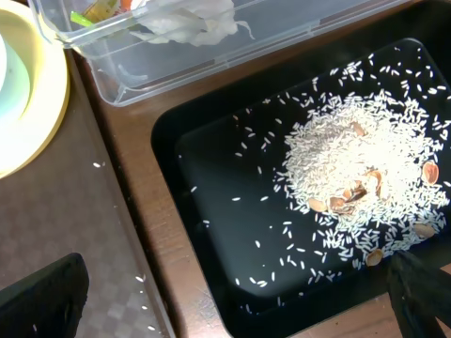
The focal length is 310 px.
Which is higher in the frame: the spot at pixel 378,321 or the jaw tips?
The jaw tips
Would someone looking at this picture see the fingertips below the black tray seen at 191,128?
Yes
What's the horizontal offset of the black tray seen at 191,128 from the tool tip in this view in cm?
Left 3.7cm
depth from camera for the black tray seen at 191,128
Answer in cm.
Around 27.1cm
